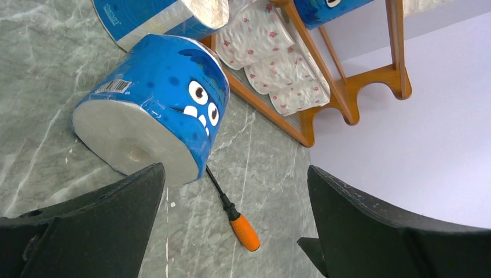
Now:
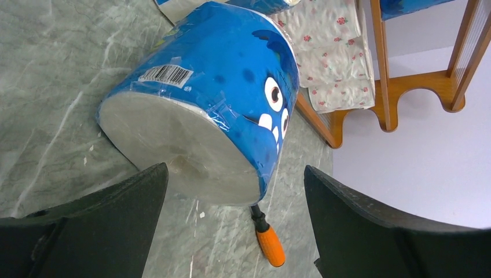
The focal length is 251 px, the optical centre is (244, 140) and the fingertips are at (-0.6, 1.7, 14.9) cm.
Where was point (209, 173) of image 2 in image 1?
[157, 154]
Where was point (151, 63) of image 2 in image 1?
[105, 81]
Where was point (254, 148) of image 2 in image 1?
[180, 128]
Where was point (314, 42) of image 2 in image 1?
[257, 54]
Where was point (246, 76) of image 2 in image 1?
[172, 81]
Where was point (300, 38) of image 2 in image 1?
[245, 52]
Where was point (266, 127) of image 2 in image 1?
[191, 115]
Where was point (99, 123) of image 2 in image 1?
[74, 130]
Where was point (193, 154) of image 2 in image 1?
[141, 140]
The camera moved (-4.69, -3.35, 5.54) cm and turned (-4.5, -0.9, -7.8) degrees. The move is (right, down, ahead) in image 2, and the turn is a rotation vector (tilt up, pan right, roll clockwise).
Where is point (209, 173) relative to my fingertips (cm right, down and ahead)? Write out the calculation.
In image 1: (157, 154)
Lens distortion: small
Corrected for the turn = (157, 154) rotated by (4.5, 0.9, 7.8) degrees = (162, 123)
Parallax in y = 123 − 173 = -50 px
Pixels from centre = 123 − 140 = -17 px
Depth = (focal length × move down − pixels from centre × move ahead) ÷ parallax = (251 × (-3.35) − (-17) × 5.54) ÷ (-50) = (-840.85 − (-94.18)) ÷ (-50) = -746.67 ÷ (-50) = 14.9 cm
Right of the camera = (x − centre x) × depth ÷ focal length = (209 − 244) × 14.9 ÷ 251 = -2.1 cm
Down from the camera = (y − centre y) × depth ÷ focal length = (173 − 140) × 14.9 ÷ 251 = 2.0 cm
From the fingertips = (right, down, depth) − fingertips = (-2.1, 2.0, 14.9) − (-0.6, 1.7, 14.9) = (-1.5, 0.3, 0.0) cm
Between the fingers? yes
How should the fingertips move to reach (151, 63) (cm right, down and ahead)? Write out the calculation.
In image 1: (105, 81)
Lens distortion: small
Corrected for the turn = (105, 81) rotated by (4.5, 0.9, 7.8) degrees = (117, 42)
Parallax in x = 117 − 151 = -34 px
Pixels from centre = 117 − 244 = -127 px
Depth = (focal length × move right − pixels from centre × move ahead) ÷ parallax = (251 × (-4.69) − (-127) × 5.54) ÷ (-34) = (-1177.19 − (-703.58)) ÷ (-34) = -473.61 ÷ (-34) = 13.9 cm
Right of the camera = (x − centre x) × depth ÷ focal length = (151 − 244) × 13.9 ÷ 251 = -5.2 cm
Down from the camera = (y − centre y) × depth ÷ focal length = (63 − 140) × 13.9 ÷ 251 = -4.3 cm
From the fingertips = (right, down, depth) − fingertips = (-5.2, -4.3, 13.9) − (-0.6, 1.7, 14.9) = (-4.6, -6.0, -1.0) cm
Between the fingers? no
